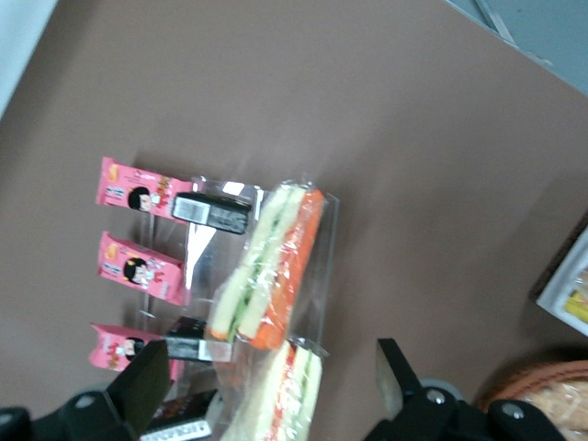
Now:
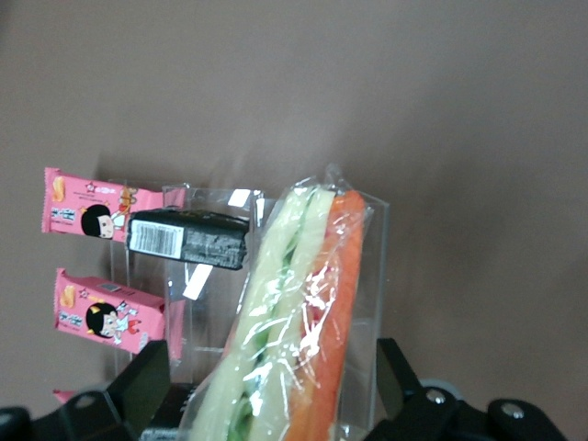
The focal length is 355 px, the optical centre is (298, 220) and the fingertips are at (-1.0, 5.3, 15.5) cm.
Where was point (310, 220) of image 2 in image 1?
[290, 204]
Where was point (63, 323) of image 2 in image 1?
[105, 271]
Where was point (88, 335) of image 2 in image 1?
[123, 281]
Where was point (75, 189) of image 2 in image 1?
[126, 174]
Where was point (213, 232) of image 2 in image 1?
[228, 209]
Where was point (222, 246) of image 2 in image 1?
[233, 218]
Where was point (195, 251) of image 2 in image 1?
[216, 220]
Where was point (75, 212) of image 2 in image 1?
[124, 191]
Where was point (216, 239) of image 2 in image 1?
[229, 213]
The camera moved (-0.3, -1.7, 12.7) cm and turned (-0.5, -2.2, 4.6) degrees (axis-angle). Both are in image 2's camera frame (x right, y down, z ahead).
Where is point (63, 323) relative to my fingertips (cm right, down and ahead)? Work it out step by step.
Match in image 1: (105, 271)
Lens distortion: small
Without the rotation = (105, 271) rotated by (0.5, 2.2, -4.6) degrees = (127, 281)
Parallax in x = 127 - 63 = 64 px
Pixels from centre = 127 - 298 = -171 px
Depth = (focal length * move right - pixels from centre * move ahead) / parallax = (355 * (-0.3) - (-171) * 12.7) / 64 = (-106.5 - (-2171.7)) / 64 = 2065.2 / 64 = 32.3 cm
Right of the camera: about -21.6 cm
Down from the camera: about 9.5 cm
Offset = (right, down, depth) - fingertips = (-21.6, 9.5, 32.3) - (-1.0, 5.3, 15.5) = (-20.6, 4.2, 16.8) cm
If I closed now, would that point be between the fingertips? no
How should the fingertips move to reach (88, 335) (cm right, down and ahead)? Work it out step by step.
Match in image 1: (123, 281)
Lens distortion: small
Without the rotation = (123, 281) rotated by (0.5, 2.2, -4.6) degrees = (145, 290)
Parallax in x = 145 - 88 = 57 px
Pixels from centre = 145 - 298 = -153 px
Depth = (focal length * move right - pixels from centre * move ahead) / parallax = (355 * (-0.3) - (-153) * 12.7) / 57 = (-106.5 - (-1943.1)) / 57 = 1836.6 / 57 = 32.2 cm
Right of the camera: about -19.3 cm
Down from the camera: about 10.5 cm
Offset = (right, down, depth) - fingertips = (-19.3, 10.5, 32.2) - (-1.0, 5.3, 15.5) = (-18.3, 5.2, 16.7) cm
If I closed now, would that point be between the fingertips? no
